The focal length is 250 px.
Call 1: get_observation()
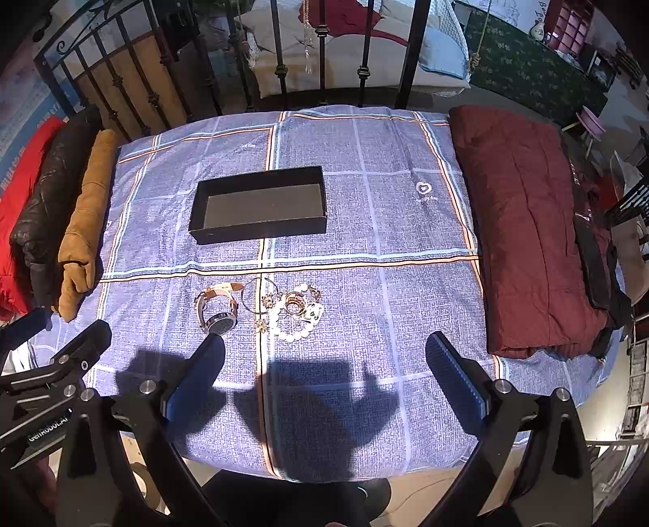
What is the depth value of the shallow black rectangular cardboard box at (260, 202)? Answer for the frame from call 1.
38.1 cm
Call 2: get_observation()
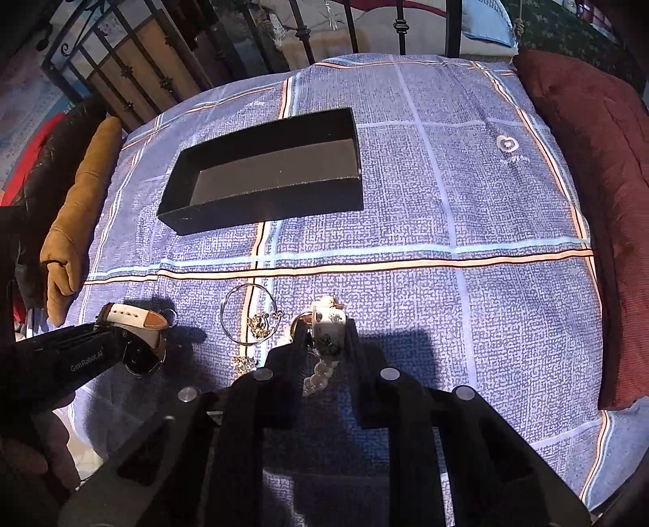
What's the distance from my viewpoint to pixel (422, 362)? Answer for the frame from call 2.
14.6 cm
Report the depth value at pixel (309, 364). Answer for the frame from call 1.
27.8 cm
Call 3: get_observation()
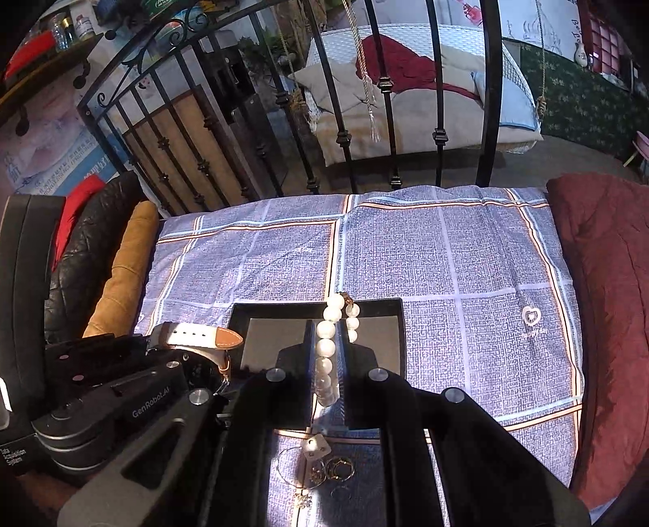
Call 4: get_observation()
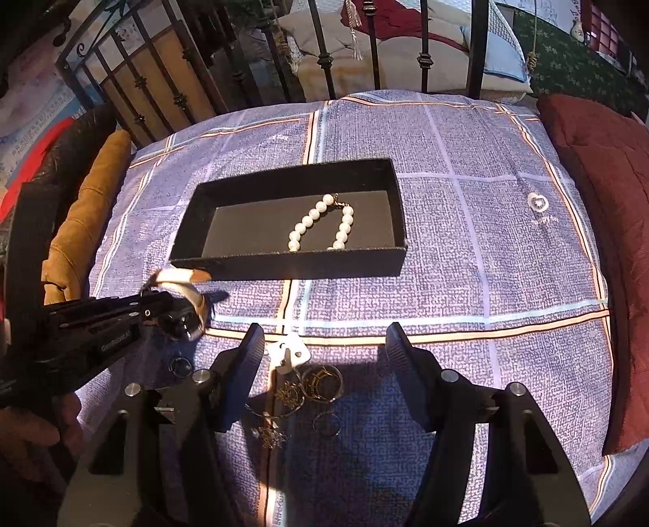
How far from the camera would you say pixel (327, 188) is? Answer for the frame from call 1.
39.0 cm
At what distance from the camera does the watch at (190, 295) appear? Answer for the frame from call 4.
17.4 cm
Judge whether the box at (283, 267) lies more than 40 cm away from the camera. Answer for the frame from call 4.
no
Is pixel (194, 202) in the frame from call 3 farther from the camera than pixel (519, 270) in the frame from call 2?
yes
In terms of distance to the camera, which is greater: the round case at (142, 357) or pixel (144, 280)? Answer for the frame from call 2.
pixel (144, 280)
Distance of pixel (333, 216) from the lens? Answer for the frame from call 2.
21.1 cm
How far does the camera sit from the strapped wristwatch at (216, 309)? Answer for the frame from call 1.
30.9 cm
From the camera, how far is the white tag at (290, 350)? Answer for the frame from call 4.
17.9 cm
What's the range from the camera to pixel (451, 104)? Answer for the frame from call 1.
127.6 cm
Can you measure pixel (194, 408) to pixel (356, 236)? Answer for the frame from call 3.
32.5 cm
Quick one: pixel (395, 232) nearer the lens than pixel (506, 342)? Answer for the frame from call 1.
no
